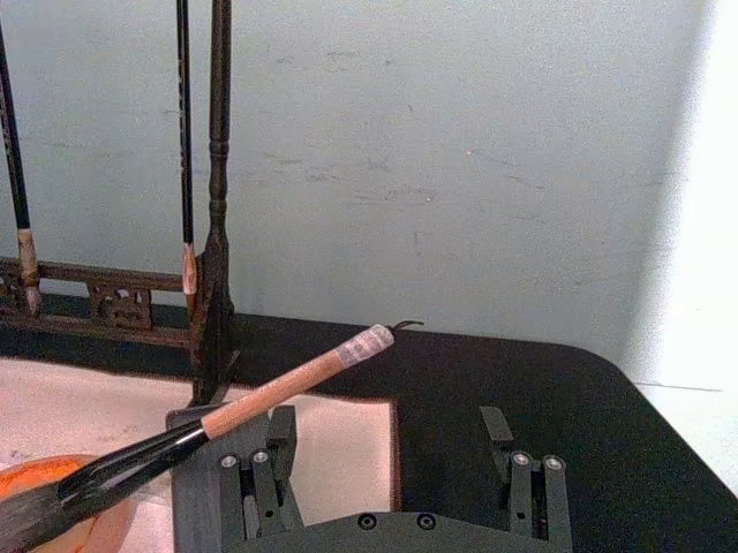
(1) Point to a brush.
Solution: (266, 399)
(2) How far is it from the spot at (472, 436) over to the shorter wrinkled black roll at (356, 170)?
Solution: I can't find the shorter wrinkled black roll in this picture.
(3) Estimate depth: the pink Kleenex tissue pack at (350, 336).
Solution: I can't tell, because I don't see any pink Kleenex tissue pack.
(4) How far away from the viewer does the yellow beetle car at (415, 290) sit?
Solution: I can't find the yellow beetle car in this picture.
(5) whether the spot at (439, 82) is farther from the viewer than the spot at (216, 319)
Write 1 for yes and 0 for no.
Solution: 1
